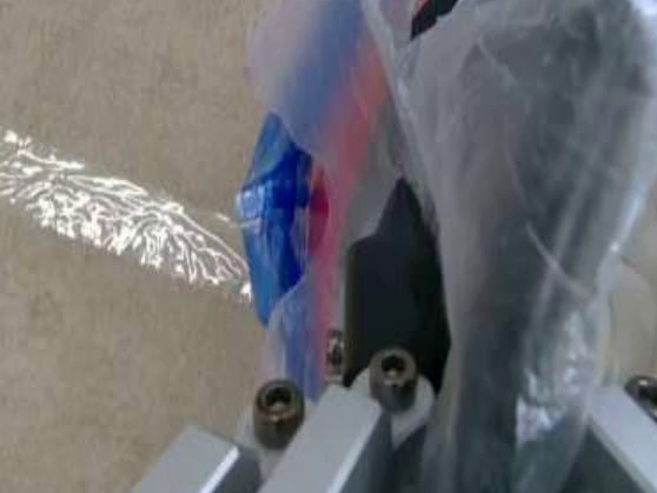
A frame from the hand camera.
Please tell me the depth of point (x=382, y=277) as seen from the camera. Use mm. about 117 millimeters
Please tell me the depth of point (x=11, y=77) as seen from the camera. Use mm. about 422 millimeters
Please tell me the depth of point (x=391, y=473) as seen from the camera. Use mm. about 94 millimeters
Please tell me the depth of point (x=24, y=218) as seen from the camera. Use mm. about 414 millimeters
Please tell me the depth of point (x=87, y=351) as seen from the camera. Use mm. about 412 millimeters
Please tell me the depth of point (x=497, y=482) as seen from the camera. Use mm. about 84 millimeters
